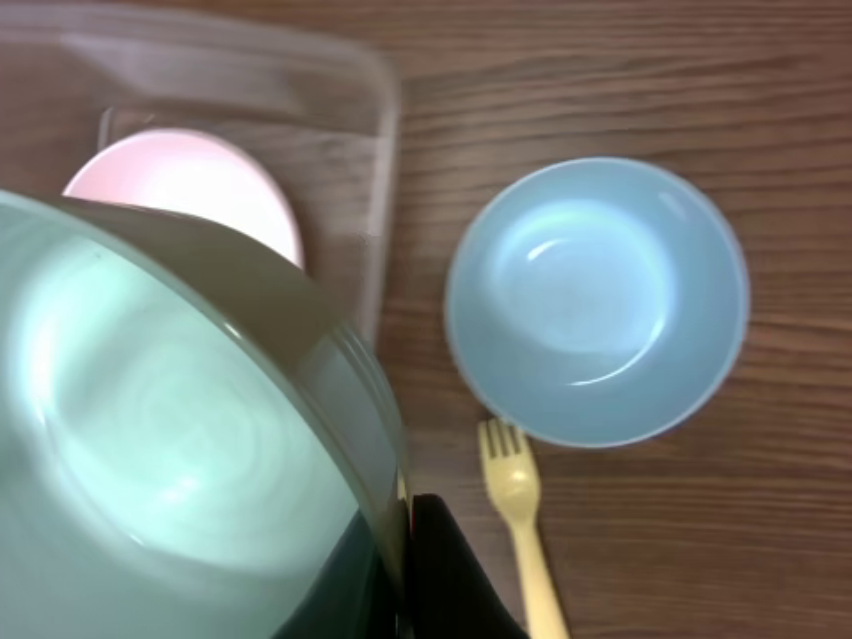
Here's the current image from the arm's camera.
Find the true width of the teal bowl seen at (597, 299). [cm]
12.9 cm
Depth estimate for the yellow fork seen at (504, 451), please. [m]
0.290 m
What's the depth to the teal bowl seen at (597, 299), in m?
0.277 m
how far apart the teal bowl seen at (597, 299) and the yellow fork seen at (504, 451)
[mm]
88 mm
